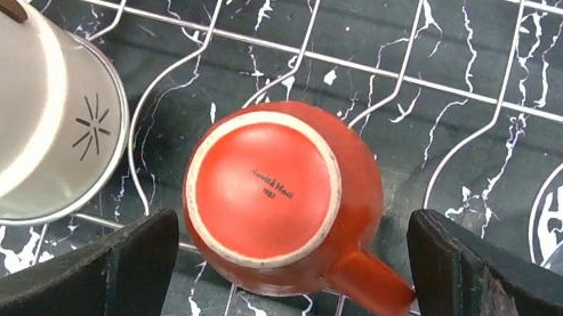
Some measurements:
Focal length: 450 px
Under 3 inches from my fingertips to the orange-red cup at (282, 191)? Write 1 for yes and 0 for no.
1
